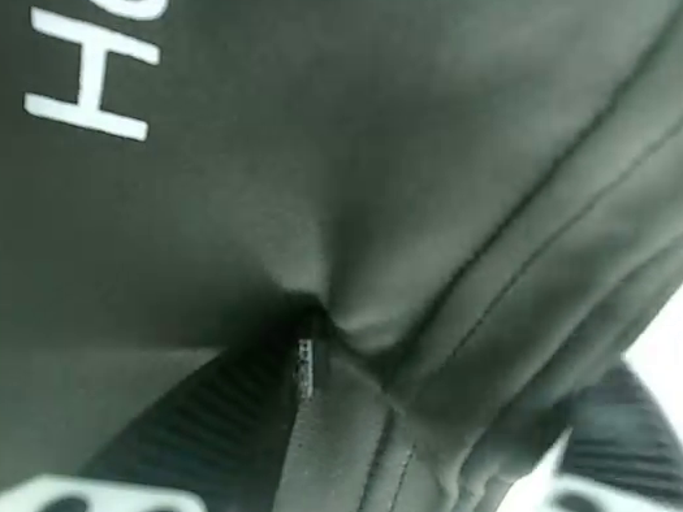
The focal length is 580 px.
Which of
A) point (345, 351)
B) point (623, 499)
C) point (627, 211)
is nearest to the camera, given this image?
point (623, 499)

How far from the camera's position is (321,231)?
0.370 ft

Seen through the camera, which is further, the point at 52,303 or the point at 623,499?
the point at 52,303

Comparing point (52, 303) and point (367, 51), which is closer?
point (367, 51)

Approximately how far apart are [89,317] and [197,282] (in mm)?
23

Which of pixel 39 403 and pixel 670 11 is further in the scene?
pixel 39 403

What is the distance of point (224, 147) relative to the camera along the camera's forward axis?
98 millimetres

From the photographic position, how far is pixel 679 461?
0.086 meters

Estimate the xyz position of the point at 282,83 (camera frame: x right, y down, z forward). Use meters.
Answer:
(-0.009, -0.027, 0.091)

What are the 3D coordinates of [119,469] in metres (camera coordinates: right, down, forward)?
(-0.031, 0.030, 0.084)

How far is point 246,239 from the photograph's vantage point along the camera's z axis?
111 millimetres

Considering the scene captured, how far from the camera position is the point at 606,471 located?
0.278 ft

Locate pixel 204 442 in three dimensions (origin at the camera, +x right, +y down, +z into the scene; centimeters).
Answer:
(-2.1, 2.8, 9.0)

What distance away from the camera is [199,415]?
0.095 m

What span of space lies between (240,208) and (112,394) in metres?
0.057

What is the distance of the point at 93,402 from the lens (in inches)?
5.28

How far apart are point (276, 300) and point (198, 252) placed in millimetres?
20

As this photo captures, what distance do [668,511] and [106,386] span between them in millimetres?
109

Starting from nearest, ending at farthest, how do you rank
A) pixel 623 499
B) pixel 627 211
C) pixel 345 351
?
pixel 623 499 → pixel 627 211 → pixel 345 351

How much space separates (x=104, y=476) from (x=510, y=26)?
8.6 centimetres

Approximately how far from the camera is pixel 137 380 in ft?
0.430

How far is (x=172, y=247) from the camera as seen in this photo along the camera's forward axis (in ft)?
0.362
